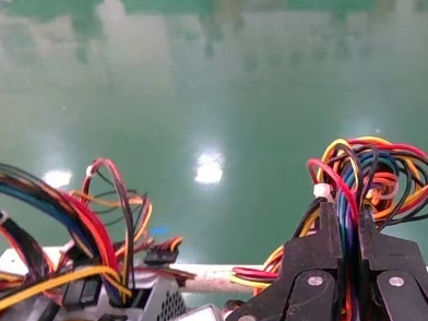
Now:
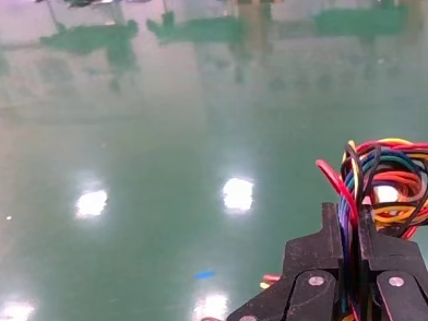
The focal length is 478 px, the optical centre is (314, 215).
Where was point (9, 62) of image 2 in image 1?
out of view
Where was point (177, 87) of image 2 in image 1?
[143, 56]
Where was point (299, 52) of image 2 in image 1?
[269, 26]
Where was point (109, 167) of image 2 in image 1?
[74, 137]
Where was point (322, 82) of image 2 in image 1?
[290, 55]
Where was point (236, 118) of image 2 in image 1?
[201, 88]
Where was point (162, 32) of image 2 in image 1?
[129, 1]
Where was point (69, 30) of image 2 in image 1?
out of view
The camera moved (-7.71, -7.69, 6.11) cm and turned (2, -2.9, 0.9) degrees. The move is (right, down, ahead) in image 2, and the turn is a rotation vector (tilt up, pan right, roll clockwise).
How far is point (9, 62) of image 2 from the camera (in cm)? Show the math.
Match in image 1: out of view, so can't triangulate
Depth by eye ≈ 391.9 cm
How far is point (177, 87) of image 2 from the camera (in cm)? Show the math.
Match in image 1: (143, 56)
Lens distortion: small
With the camera's turn undone = (143, 56) rotated by (-2, 2.9, -0.9) degrees = (169, 79)
Disparity in x = 169 - 177 = -8 px, too small to triangulate
Depth by eye ≈ 334.6 cm
